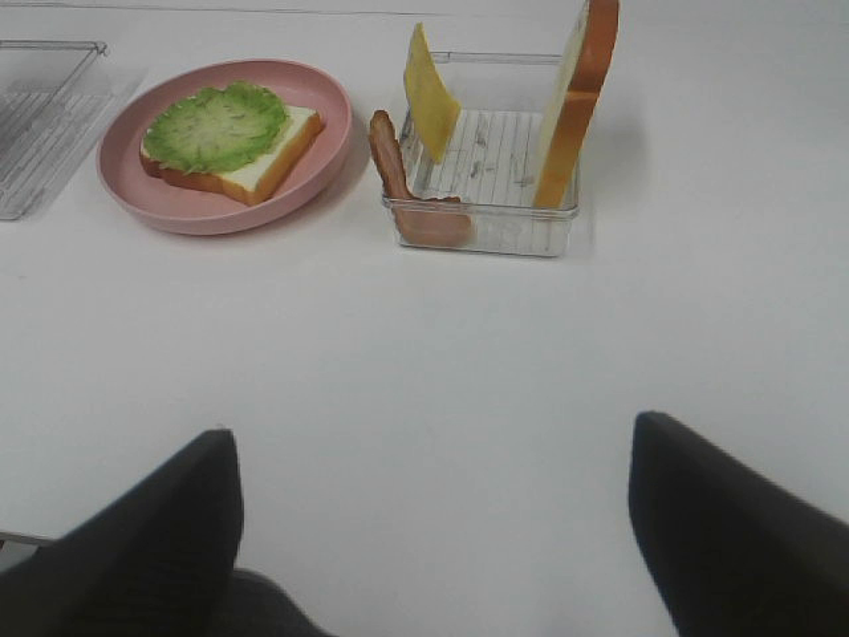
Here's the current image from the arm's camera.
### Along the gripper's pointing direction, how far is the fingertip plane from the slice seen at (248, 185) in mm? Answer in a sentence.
In the gripper's forward direction, the gap from the tips to the slice seen at (248, 185) measures 400 millimeters.

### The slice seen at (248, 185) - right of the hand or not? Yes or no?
No.

